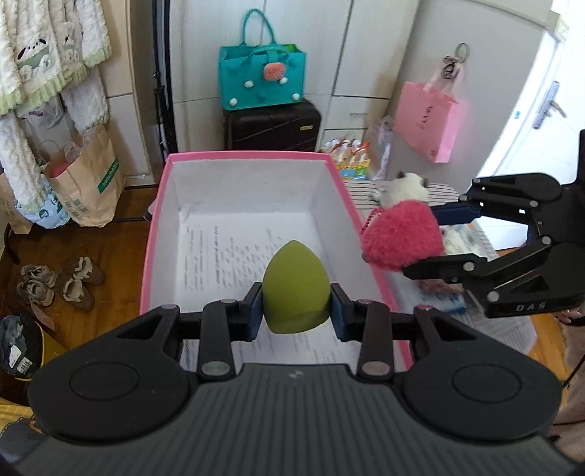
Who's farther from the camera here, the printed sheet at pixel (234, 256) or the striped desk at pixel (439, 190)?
the striped desk

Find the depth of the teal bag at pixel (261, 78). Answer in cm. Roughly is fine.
80 centimetres

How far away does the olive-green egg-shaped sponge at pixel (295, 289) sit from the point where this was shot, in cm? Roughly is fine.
14 centimetres

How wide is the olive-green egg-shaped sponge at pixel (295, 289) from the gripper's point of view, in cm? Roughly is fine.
4 centimetres

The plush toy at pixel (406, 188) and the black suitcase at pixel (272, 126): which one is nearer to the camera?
the plush toy

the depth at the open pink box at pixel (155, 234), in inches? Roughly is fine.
9 inches

